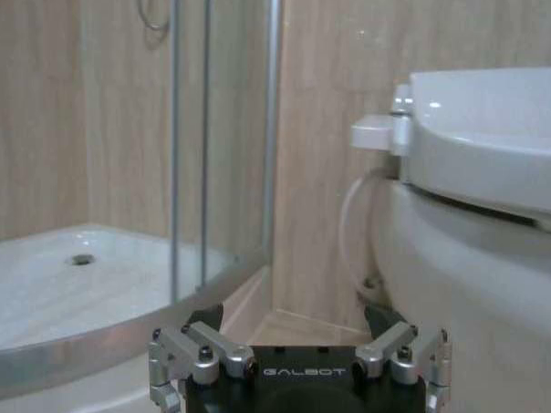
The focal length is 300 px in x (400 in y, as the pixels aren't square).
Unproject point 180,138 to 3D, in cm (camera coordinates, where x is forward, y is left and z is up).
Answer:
(62.8, 19.8, 10.8)

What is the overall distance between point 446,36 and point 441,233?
2.257 feet

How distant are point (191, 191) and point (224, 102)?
201 millimetres

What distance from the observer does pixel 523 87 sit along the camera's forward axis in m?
0.50

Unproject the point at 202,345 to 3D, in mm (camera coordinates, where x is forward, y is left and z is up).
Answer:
(143, 35, -50)

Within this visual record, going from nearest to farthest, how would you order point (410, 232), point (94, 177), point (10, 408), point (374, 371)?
1. point (374, 371)
2. point (410, 232)
3. point (10, 408)
4. point (94, 177)

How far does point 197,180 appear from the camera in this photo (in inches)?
27.24

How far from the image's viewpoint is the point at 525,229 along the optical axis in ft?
0.90

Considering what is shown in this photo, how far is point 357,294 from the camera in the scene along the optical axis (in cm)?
99.1

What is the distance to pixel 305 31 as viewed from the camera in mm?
981

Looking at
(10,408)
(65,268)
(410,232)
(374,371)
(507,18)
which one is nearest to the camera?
(374,371)

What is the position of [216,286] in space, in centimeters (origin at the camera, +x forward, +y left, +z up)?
(75.5, 14.7, -15.3)

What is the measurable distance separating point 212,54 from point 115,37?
792mm

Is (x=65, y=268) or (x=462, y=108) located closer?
(x=462, y=108)

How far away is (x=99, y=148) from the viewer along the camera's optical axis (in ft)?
4.24

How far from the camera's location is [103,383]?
0.54 m

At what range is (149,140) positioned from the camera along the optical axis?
1.21 m

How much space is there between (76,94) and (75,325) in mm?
835

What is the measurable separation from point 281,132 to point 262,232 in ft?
0.88

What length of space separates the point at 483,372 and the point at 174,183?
1.836 feet

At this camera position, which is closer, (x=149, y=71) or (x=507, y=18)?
(x=507, y=18)

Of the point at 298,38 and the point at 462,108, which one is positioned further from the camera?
the point at 298,38

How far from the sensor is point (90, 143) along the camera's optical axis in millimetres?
1305
